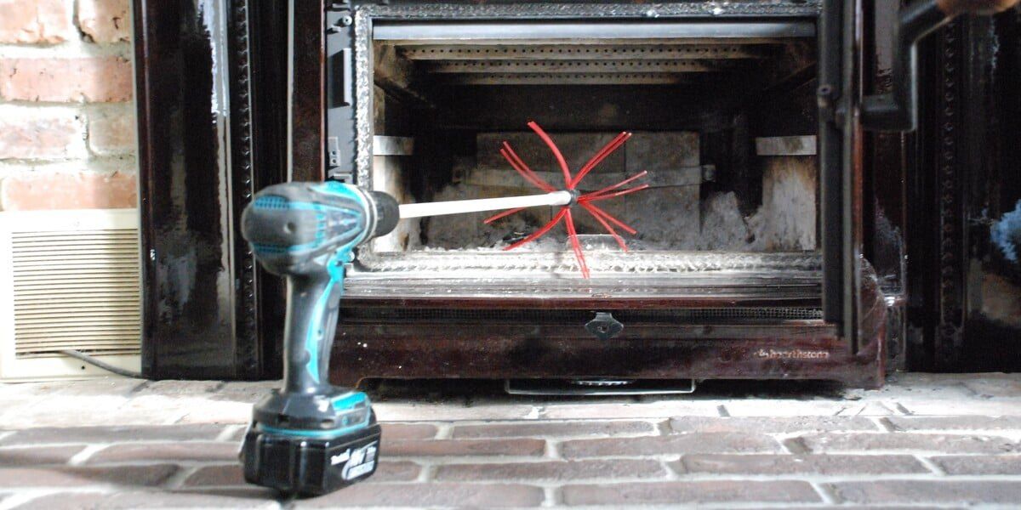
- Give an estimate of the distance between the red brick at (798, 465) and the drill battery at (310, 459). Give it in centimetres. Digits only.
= 39.1
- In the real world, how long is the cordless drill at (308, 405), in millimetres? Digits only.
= 234
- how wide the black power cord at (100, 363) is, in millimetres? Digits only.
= 8
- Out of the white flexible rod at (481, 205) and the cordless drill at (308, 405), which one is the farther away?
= white flexible rod
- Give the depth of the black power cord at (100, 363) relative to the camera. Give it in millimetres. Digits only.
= 1473
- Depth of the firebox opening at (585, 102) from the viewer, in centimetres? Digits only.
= 165.1
